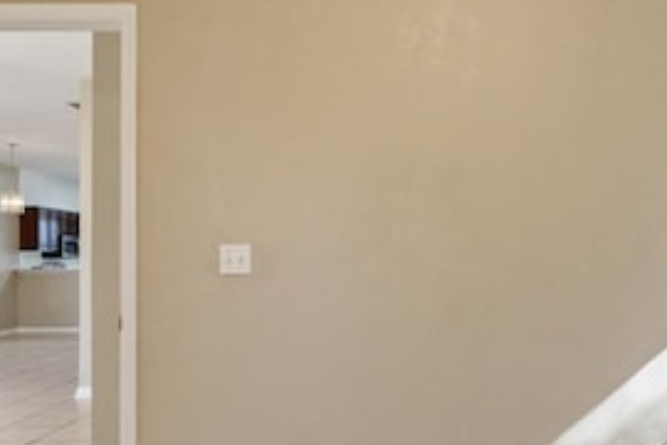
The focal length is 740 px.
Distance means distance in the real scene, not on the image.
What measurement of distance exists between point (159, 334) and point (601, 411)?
1661 mm

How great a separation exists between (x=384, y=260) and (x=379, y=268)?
0.03m

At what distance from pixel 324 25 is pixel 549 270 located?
123 cm

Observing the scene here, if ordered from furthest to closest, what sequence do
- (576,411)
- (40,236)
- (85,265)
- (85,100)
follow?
(40,236) > (85,100) > (85,265) > (576,411)

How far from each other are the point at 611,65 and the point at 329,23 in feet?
3.45

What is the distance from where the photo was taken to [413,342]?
107 inches

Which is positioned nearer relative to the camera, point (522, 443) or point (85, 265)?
point (522, 443)

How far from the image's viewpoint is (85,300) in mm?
5589

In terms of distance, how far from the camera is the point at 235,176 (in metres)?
2.79

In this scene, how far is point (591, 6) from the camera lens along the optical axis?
269 cm

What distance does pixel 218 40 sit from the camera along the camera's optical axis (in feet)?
9.23

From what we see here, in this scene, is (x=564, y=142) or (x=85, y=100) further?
(x=85, y=100)

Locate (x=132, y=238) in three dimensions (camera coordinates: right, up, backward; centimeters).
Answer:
(-73, -6, -280)

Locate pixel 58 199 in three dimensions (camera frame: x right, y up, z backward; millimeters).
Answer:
(-4810, 386, -13627)

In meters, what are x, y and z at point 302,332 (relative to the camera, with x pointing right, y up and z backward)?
(-0.11, -0.41, -2.75)

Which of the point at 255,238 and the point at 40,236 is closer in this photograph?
the point at 255,238

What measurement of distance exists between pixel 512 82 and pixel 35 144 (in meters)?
8.41

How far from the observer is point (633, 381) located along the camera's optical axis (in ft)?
8.58

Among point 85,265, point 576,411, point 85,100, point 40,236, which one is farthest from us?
point 40,236

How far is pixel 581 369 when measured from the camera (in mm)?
2637

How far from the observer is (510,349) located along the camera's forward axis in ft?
8.75

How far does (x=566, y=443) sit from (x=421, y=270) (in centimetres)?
84

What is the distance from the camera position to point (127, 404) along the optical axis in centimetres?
276
